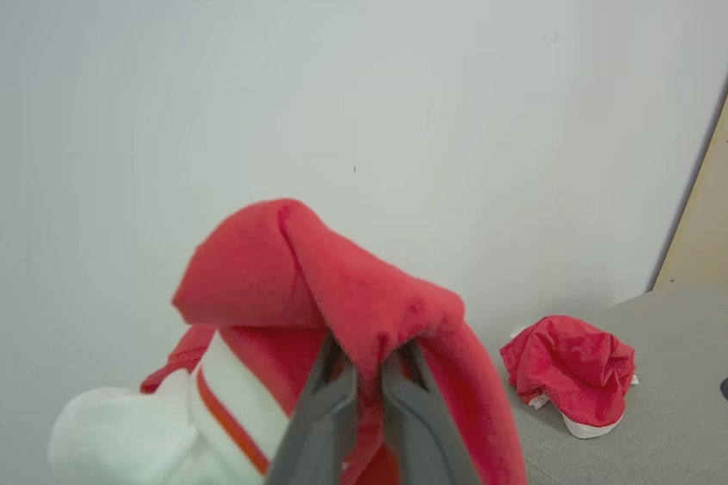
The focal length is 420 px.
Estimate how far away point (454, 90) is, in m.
0.698
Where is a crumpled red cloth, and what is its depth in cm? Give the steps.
Location: (570, 370)
Endpoints: (549, 401), (596, 328)
Size in pixels = √((596 − 549)² + (401 − 328)²) = 87 px
Real size ≈ 11.0 cm
Distance from the camera = focal length × real size / size in pixels = 420 × 11.0 / 87 = 53.1 cm
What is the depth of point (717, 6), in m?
1.091
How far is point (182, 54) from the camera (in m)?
0.462
